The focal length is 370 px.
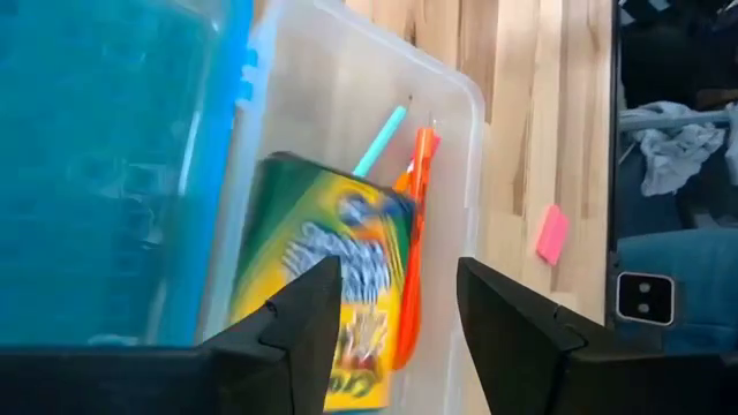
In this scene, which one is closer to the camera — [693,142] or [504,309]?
[504,309]

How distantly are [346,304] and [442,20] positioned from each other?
0.20 metres

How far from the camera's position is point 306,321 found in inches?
2.62

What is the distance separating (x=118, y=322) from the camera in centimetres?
14.3

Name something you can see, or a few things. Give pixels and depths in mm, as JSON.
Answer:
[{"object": "crayon box", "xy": [366, 319], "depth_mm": 156}]

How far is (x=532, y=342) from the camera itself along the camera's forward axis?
0.07m

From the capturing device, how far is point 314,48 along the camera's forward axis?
0.19 metres

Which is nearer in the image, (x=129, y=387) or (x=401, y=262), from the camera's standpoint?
(x=129, y=387)

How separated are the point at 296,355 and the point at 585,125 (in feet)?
1.24

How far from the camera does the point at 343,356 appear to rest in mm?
150

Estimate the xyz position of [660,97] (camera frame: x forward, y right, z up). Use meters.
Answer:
(1.320, 1.031, 0.406)

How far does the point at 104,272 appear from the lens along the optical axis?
14.1 cm

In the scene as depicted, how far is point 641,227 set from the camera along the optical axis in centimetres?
110.4

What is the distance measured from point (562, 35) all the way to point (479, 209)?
0.20 meters

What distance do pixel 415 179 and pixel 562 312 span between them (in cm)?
14.2

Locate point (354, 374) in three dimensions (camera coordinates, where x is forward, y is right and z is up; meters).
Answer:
(0.152, -0.007, -0.067)

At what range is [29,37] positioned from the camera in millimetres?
132

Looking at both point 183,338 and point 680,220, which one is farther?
point 680,220
